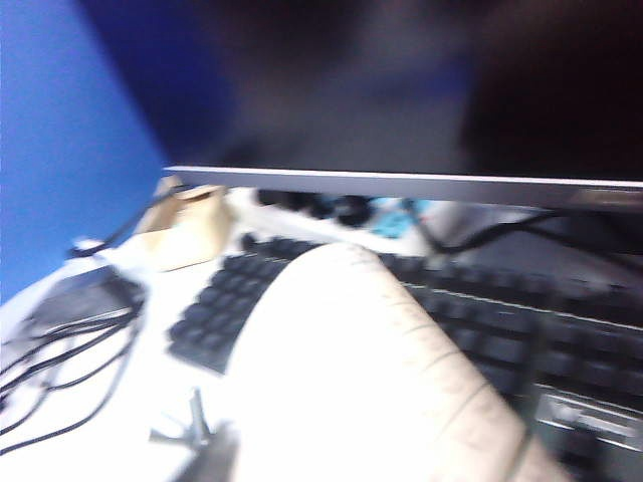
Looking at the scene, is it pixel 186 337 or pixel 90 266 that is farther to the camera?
pixel 90 266

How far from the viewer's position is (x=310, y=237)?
1.451 ft

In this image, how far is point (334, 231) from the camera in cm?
42.6

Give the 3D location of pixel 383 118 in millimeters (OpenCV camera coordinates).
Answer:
(28, -61, 232)

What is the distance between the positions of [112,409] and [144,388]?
0.030 m

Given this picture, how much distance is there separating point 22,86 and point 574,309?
539 mm

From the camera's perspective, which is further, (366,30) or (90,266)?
(90,266)

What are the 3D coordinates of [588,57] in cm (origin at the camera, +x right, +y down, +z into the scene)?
(9.5, -6.6, 16.7)

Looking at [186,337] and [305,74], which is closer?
[305,74]

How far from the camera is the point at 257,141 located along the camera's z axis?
0.294m

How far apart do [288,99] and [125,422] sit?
0.294m

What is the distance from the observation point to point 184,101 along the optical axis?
30.3 cm

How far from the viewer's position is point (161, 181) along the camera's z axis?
61.4cm

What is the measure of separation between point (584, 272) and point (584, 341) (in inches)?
2.64

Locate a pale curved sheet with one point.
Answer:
(383,402)

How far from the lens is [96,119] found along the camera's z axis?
53.5 cm

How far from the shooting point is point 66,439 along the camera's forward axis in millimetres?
381

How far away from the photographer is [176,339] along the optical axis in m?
0.388
